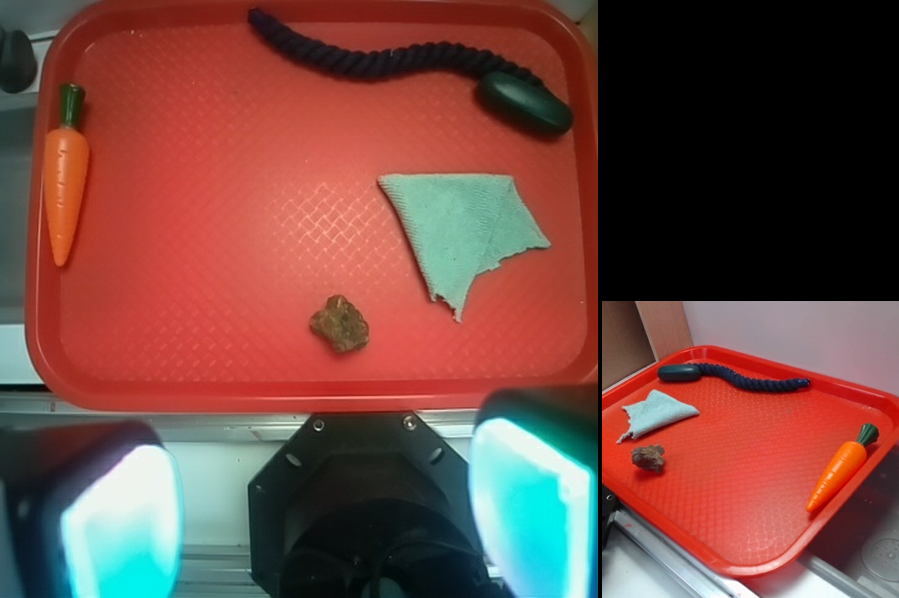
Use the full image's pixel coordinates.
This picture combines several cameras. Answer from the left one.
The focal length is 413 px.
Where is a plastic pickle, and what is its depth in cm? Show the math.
Position in the image: (522, 100)
Endpoints: (516, 121), (534, 85)
Apparent span = sqrt((534 - 516)**2 + (121 - 85)**2) = 40 px
Actual span ~ 2.7 cm
Depth = focal length * actual span / apparent span = 413 * 2.7 / 40 = 27.9 cm
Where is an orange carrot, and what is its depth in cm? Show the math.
Position in the image: (63, 176)
Endpoints: (43, 174), (86, 174)
Apparent span = 86 - 43 = 43 px
Actual span ~ 2.9 cm
Depth = focal length * actual span / apparent span = 413 * 2.9 / 43 = 27.9 cm
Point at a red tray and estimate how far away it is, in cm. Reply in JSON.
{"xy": [198, 374], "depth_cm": 28.0}
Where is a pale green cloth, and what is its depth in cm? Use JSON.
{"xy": [467, 230], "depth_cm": 28.2}
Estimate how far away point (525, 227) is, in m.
0.29
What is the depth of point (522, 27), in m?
0.30
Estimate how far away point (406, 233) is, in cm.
28.2
